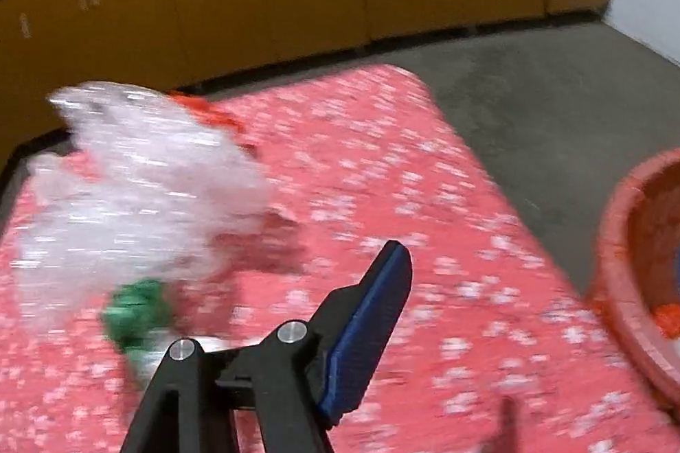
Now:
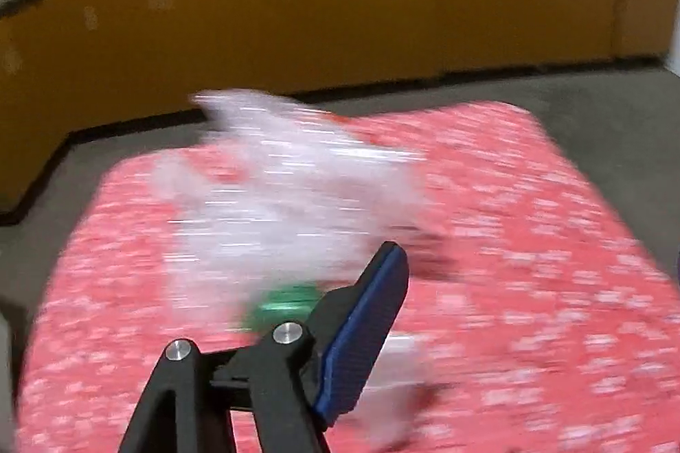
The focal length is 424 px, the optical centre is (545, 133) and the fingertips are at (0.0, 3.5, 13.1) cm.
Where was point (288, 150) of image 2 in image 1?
[130, 142]
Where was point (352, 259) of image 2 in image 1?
[189, 253]
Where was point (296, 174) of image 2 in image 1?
[136, 167]
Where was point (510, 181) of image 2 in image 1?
[376, 154]
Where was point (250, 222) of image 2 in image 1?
[97, 221]
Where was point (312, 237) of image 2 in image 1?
[153, 233]
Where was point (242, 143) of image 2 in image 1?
[93, 139]
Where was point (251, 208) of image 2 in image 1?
[100, 207]
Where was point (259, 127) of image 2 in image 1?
[106, 121]
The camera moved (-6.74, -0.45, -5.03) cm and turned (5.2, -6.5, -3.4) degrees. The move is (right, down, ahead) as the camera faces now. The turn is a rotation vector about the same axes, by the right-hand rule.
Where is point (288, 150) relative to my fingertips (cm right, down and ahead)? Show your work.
Same point in image 1: (130, 142)
Lens distortion: too large to triangulate
Estimated depth ~ 21.8 cm
Right of the camera ~ -15.3 cm
Down from the camera ~ 1.0 cm
From the fingertips = (right, down, depth) - fingertips = (-15.3, 1.0, 21.8) - (0.0, 3.5, 13.1) = (-15.3, -2.5, 8.7) cm
Between the fingers? no
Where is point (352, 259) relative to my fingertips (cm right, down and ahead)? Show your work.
Same point in image 1: (189, 253)
Lens distortion: too large to triangulate
Estimated depth ~ 20.3 cm
Right of the camera ~ -10.4 cm
Down from the camera ~ 6.8 cm
From the fingertips = (right, down, depth) - fingertips = (-10.4, 6.8, 20.3) - (0.0, 3.5, 13.1) = (-10.4, 3.3, 7.2) cm
Between the fingers? no
